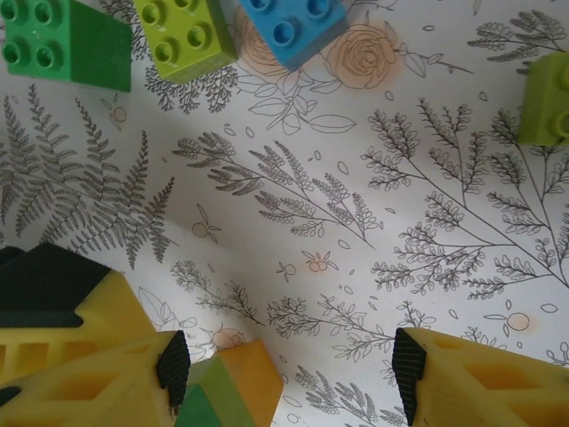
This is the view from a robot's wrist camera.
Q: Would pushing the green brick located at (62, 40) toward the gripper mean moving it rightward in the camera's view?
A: Yes
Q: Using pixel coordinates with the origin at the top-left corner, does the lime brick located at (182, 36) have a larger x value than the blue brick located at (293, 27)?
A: No
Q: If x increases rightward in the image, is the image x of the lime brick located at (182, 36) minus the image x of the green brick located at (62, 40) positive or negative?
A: Positive
